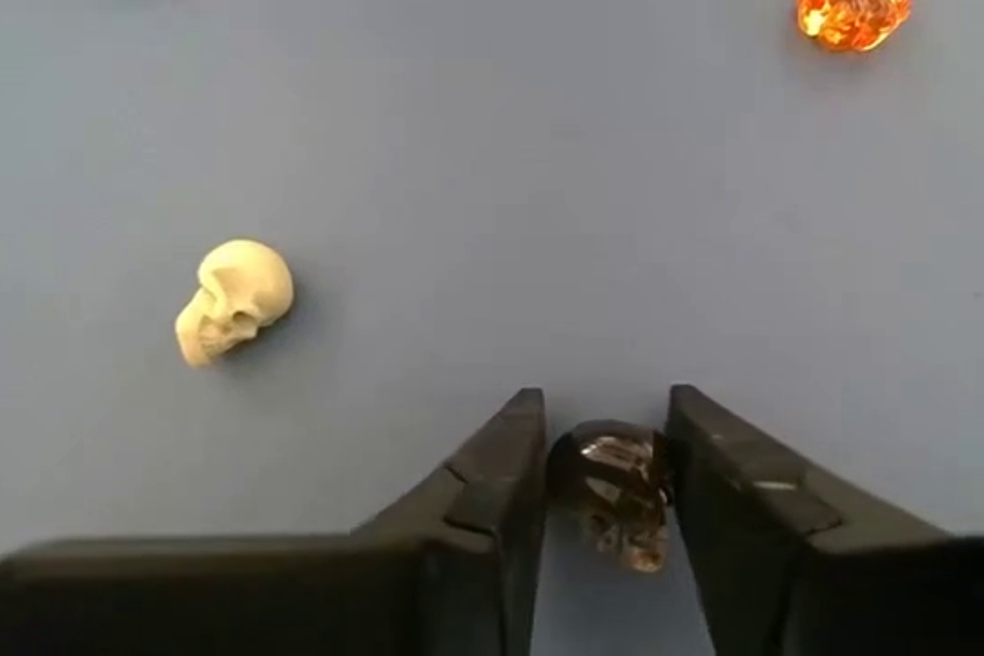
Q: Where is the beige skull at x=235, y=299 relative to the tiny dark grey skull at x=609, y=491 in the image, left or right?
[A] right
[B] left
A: B
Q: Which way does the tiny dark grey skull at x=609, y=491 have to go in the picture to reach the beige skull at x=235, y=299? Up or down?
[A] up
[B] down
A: A
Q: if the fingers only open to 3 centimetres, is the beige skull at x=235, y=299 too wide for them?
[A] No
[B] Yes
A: A
